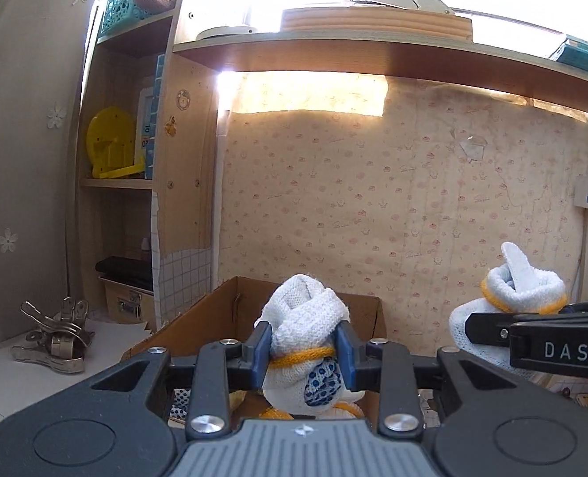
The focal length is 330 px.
Between pixel [399, 200] and pixel [318, 32], the lens is nearest to pixel [318, 32].
Seen from the camera, pixel [454, 20] lies at a depth of 26.7 cm.
Going straight from pixel [399, 200] to pixel [258, 51] covers 27.2 cm.
The distance from pixel [493, 126] to pixel [454, 20] is 16.0 cm.
The range from the camera to pixel [310, 175] is 47.3 cm.
The extra depth of pixel [412, 331] over pixel [258, 51] is 9.2 cm.
In camera coordinates, pixel [493, 126] has a depth of 36.4 cm.
In the real scene, pixel [412, 331] and pixel [310, 175] are separated by 27.9 cm, point to point.
